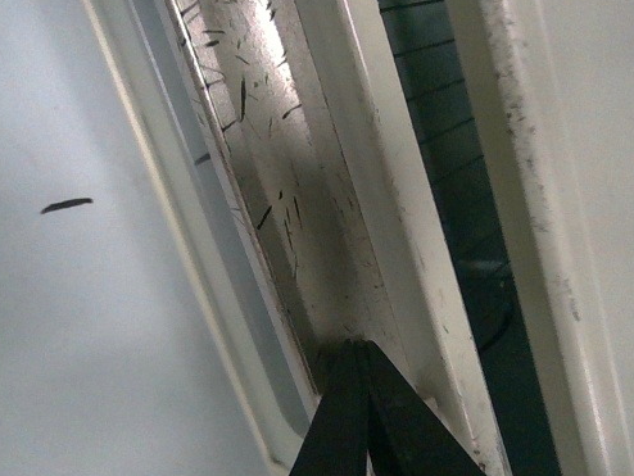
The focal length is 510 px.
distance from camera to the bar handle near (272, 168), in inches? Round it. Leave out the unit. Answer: 4
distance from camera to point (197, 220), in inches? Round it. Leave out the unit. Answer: 9
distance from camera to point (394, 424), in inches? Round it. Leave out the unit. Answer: 3
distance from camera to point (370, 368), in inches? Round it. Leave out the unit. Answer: 3
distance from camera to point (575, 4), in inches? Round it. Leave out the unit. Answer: 5
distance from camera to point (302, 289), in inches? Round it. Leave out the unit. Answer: 4
